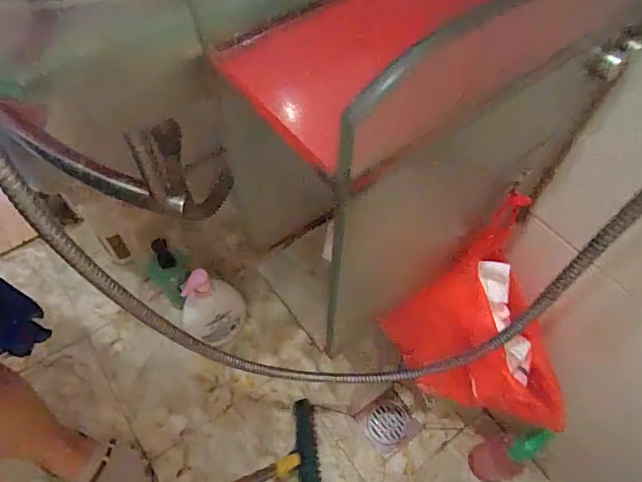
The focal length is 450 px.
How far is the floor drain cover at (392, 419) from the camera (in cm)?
86.6
